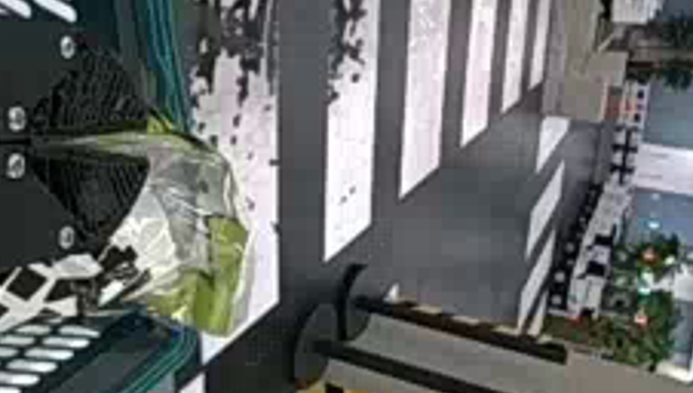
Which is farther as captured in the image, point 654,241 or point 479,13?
point 654,241

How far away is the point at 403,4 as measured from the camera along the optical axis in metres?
2.78

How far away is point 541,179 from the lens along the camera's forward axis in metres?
7.00

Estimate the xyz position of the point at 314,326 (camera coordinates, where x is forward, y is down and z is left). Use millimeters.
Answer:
(2522, 480, 119)

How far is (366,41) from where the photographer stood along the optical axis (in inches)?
99.25

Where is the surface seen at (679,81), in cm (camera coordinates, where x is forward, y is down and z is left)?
(1305.1, -231.0, -667.2)

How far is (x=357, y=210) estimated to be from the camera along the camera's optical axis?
2.76 meters

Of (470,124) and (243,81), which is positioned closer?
(243,81)

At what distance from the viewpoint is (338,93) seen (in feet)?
7.86

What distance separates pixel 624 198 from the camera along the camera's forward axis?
12634 mm

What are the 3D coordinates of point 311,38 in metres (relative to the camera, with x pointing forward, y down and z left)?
(2.140, -0.517, 0.115)

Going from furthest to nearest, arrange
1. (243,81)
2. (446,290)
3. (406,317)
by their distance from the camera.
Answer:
(446,290)
(406,317)
(243,81)

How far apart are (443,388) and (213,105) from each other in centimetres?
124.9

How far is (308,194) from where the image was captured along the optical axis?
7.685 ft

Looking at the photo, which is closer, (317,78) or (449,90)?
(317,78)

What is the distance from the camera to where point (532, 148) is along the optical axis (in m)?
6.18

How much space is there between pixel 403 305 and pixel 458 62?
4.761 feet

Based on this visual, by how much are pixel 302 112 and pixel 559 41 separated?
466.4 cm

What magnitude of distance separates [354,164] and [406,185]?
65.4 cm

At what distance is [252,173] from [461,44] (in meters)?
2.02

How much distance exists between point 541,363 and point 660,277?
828.5 centimetres

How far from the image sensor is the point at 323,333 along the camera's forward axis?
258.7cm

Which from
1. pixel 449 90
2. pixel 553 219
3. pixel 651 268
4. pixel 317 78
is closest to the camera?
pixel 317 78
